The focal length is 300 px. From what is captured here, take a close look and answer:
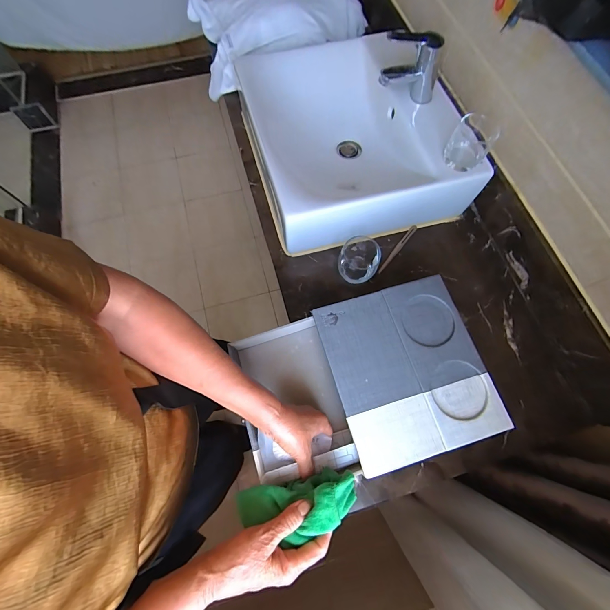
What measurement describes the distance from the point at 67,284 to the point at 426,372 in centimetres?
44.6

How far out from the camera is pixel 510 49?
581 mm

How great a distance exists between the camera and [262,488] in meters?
0.381

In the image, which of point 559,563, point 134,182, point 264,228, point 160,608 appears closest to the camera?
point 160,608

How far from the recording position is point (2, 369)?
0.168m

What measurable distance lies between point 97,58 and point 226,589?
200.4cm

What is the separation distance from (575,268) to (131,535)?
732mm

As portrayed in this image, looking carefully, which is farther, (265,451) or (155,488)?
(265,451)

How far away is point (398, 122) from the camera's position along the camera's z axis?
0.698m

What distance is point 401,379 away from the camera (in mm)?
444

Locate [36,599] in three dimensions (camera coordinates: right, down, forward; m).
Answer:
(-0.153, 0.168, 0.169)

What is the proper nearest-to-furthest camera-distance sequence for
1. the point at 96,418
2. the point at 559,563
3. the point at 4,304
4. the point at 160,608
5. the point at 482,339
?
the point at 4,304, the point at 96,418, the point at 160,608, the point at 559,563, the point at 482,339

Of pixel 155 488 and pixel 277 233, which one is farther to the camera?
pixel 277 233

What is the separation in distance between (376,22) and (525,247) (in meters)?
0.909

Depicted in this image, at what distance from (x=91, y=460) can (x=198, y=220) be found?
144.2 cm

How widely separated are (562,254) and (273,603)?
97.1 centimetres

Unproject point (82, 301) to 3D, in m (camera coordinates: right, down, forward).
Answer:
(-0.194, -0.003, 0.258)

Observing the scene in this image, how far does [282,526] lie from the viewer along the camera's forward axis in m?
0.337

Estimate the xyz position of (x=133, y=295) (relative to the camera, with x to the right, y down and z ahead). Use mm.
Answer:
(-179, -10, 310)

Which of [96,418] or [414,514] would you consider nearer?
[96,418]

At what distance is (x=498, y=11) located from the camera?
1.893 feet

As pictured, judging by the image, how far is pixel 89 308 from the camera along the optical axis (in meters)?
0.268

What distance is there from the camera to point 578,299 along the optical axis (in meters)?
0.536
